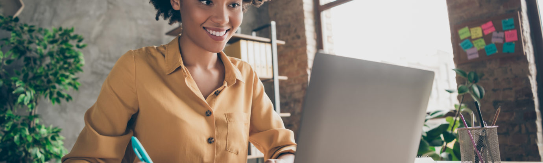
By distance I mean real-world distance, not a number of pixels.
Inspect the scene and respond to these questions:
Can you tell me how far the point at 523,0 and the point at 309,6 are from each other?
201cm

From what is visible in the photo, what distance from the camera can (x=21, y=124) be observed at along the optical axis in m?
2.38

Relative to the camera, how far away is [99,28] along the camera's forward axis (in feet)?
10.4

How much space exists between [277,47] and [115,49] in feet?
5.88

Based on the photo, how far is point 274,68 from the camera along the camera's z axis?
3439 mm

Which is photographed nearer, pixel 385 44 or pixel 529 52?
pixel 529 52

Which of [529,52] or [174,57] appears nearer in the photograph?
[174,57]

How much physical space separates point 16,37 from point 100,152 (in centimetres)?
219

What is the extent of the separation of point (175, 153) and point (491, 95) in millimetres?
2588

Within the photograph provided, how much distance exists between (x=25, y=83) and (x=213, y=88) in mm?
2063

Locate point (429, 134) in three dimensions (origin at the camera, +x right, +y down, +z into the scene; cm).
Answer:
(117, 39, 263)

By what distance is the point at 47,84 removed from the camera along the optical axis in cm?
252

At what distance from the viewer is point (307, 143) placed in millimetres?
539

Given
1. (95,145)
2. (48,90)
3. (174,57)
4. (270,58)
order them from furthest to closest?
(270,58) → (48,90) → (174,57) → (95,145)

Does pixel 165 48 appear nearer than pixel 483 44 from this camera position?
Yes

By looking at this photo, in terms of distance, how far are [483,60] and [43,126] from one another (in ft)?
10.7

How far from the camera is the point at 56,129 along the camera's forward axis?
255 centimetres

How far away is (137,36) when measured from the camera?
3367 mm

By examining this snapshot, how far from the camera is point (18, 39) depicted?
2.46 metres

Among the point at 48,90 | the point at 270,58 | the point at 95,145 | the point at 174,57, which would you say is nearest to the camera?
the point at 95,145

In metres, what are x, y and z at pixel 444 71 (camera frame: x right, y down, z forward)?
(1.52, -0.08, 3.12)

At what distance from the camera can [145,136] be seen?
907 mm

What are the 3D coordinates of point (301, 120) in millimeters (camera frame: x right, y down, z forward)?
(44, 58, 523)
